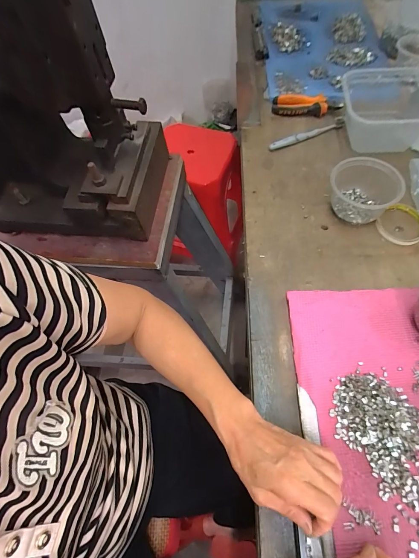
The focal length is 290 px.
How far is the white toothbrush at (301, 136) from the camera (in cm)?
59.8
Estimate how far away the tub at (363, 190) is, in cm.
48.7
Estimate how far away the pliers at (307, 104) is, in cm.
62.7
